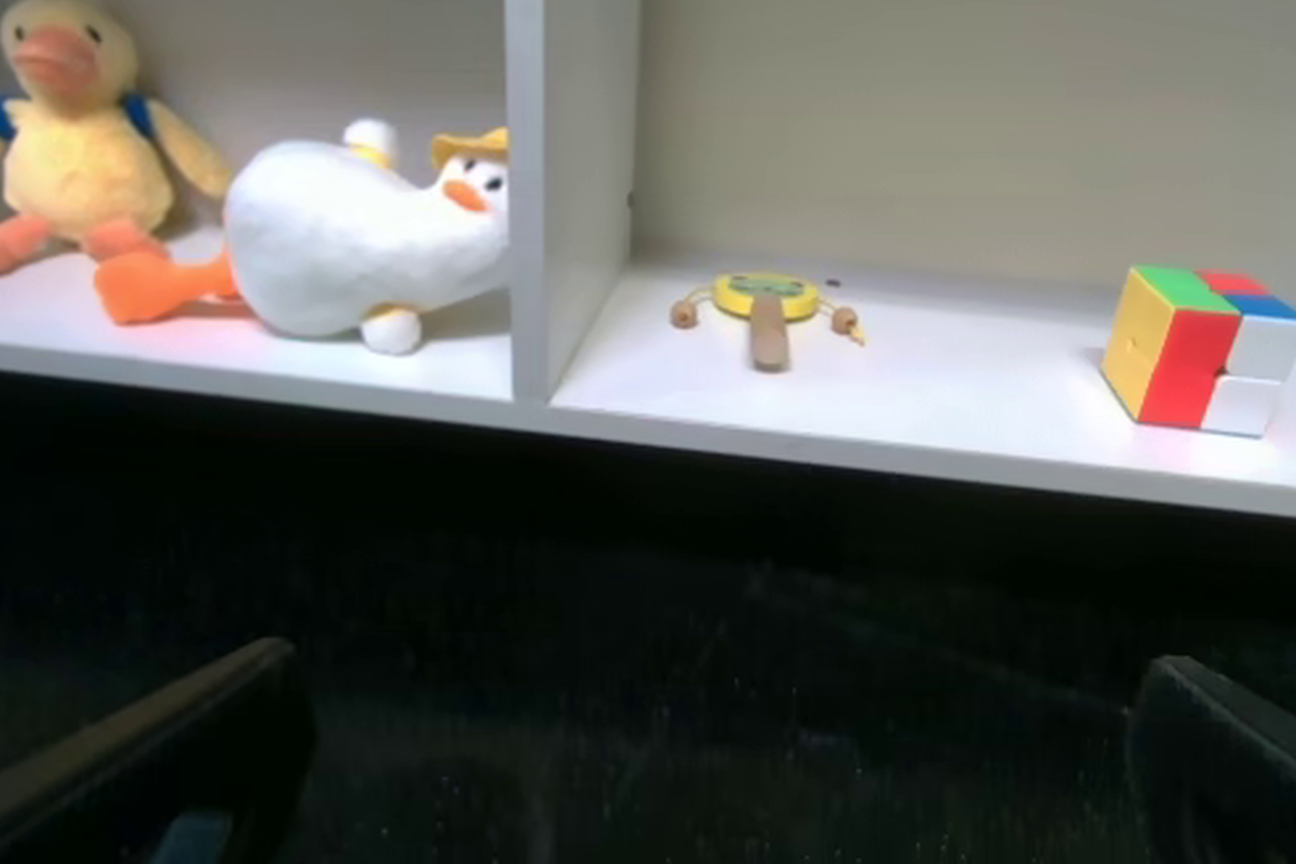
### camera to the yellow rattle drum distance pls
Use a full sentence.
From where the picture was taken, the yellow rattle drum is about 40.0 centimeters away.

